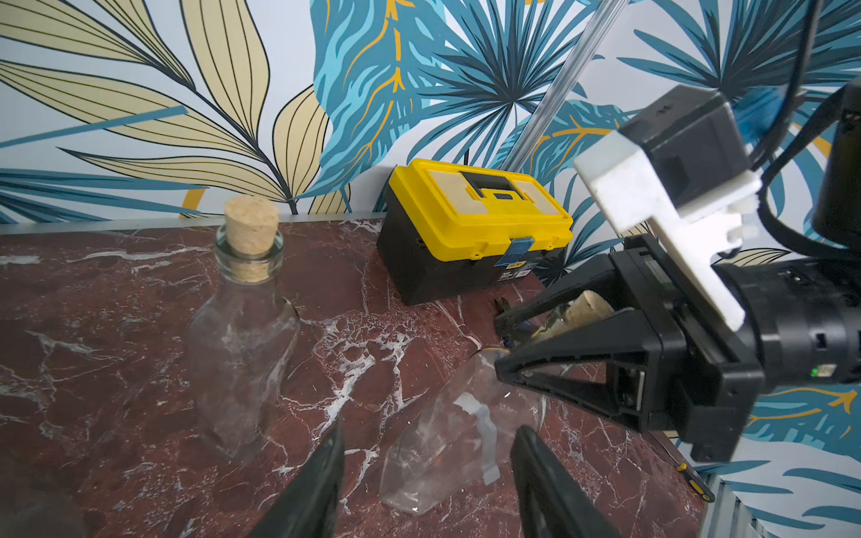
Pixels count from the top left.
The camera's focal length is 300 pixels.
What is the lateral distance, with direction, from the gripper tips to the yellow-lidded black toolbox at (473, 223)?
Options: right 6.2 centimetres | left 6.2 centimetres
right 6.2 centimetres
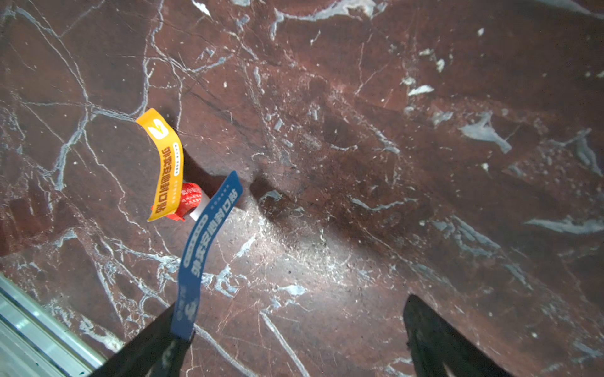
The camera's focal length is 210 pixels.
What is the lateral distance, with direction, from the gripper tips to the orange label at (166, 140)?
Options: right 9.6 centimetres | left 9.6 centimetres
left 9.6 centimetres
